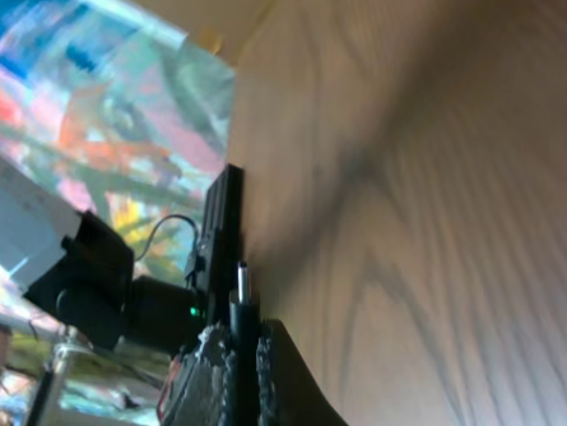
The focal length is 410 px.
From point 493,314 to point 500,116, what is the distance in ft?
0.313

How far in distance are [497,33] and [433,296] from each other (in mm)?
145

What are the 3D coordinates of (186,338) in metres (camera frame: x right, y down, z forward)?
(-0.084, 0.108, 0.351)

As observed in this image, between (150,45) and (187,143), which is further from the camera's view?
(187,143)

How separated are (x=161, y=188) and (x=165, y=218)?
0.114 metres

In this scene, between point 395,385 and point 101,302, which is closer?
point 395,385

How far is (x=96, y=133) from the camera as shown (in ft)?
2.970

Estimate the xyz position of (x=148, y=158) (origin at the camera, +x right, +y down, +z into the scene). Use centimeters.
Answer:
(-32.7, -13.1, 96.7)

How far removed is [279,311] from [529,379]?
0.181 meters

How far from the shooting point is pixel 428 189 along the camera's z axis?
233 mm

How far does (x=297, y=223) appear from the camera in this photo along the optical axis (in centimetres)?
34.1

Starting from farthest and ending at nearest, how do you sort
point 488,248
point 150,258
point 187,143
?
1. point 150,258
2. point 187,143
3. point 488,248

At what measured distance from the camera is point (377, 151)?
0.934ft

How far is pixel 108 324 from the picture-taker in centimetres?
32.0

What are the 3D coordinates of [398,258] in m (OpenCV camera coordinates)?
(0.061, 0.024, 0.234)

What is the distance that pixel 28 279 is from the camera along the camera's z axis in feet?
0.926

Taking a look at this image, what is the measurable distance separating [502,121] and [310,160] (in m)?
0.174

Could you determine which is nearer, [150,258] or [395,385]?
[395,385]

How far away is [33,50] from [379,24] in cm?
72.3

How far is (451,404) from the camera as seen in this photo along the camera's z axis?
177 mm

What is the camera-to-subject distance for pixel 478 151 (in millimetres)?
214

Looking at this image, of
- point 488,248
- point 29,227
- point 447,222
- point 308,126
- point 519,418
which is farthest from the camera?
point 308,126

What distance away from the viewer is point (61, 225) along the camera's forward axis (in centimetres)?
29.8
